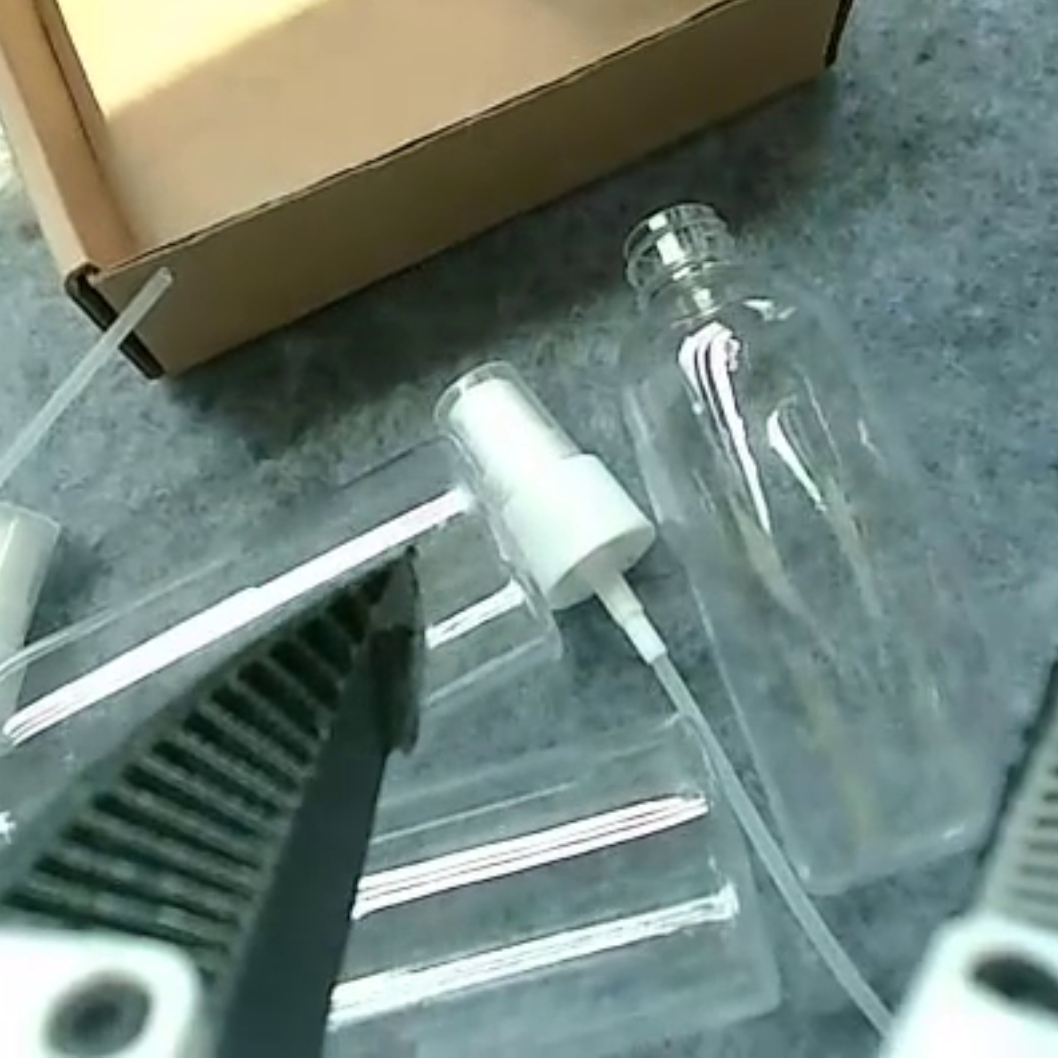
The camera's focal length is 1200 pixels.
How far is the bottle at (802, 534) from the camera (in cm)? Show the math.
Real span: about 12.3 cm
Edge pixels: (676, 209), (927, 857)
Apparent span = sqrt((927 - 676)^2 + (857 - 209)^2) = 695 px
Distance from the camera = focal length * real span / apparent span = 1200 * 12.3 / 695 = 21.2 cm
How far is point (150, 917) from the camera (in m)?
0.085
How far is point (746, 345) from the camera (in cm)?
22.4
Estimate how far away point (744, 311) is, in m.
0.227
